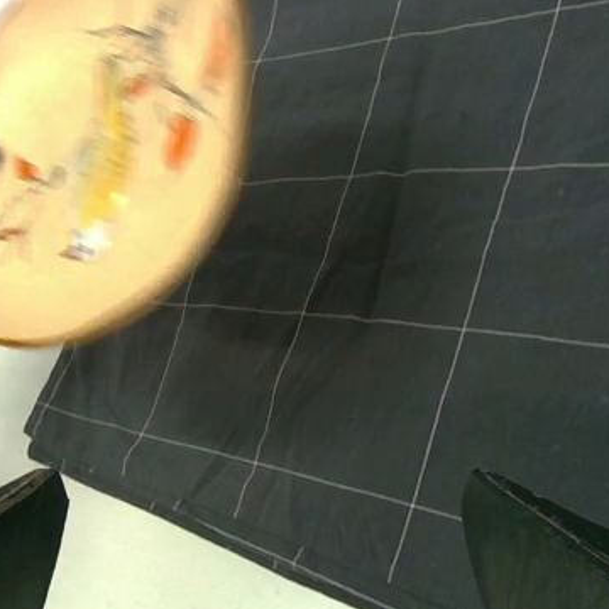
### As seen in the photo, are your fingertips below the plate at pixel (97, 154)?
yes

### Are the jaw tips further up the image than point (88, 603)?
yes

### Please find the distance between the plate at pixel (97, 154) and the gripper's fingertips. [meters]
0.228 m

